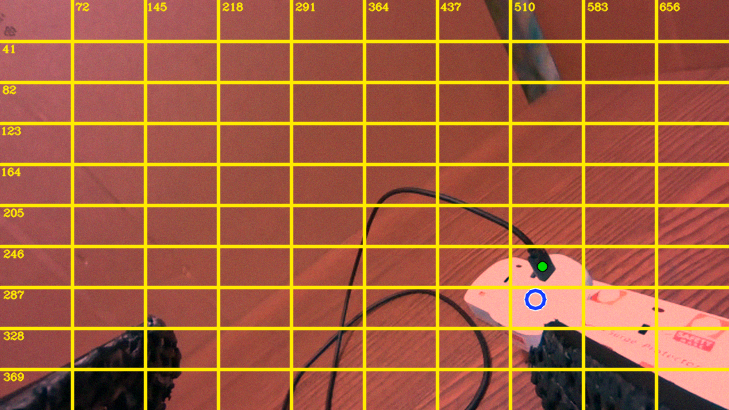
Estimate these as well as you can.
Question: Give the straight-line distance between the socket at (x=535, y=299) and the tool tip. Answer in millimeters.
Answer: Roughly 209 mm.

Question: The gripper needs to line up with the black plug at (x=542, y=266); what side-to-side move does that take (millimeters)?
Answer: That's 125 mm right.

